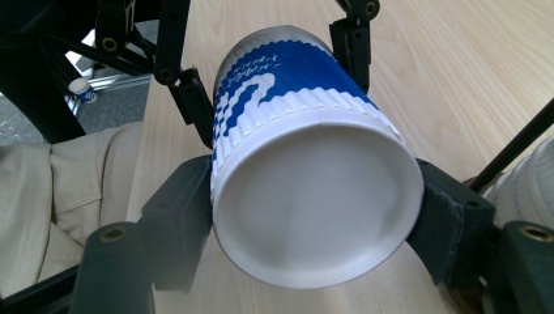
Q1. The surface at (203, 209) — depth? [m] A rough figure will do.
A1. 0.08 m

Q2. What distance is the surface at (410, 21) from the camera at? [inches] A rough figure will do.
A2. 12 in

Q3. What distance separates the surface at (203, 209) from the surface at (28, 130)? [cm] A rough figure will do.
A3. 170 cm

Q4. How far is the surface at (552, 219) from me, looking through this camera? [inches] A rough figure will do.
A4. 4 in

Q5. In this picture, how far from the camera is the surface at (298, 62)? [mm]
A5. 84 mm

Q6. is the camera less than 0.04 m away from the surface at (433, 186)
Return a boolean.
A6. false

